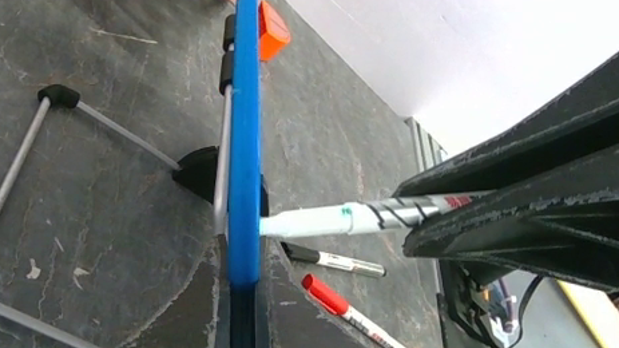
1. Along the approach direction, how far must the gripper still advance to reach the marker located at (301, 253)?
14.8 centimeters
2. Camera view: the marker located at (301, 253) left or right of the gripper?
right
